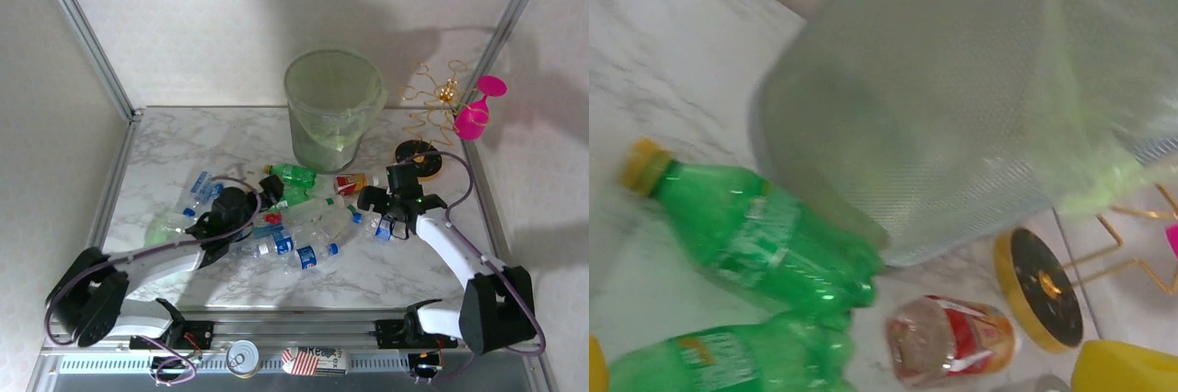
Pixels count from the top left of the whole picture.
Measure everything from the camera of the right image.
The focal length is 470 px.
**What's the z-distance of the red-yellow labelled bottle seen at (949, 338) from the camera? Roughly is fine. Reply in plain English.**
From the viewpoint of this photo, the red-yellow labelled bottle seen at (949, 338) is 31 cm away.

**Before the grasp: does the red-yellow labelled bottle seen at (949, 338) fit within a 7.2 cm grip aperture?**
yes

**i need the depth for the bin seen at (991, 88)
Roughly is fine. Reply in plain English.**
The depth at the bin seen at (991, 88) is 23 cm.

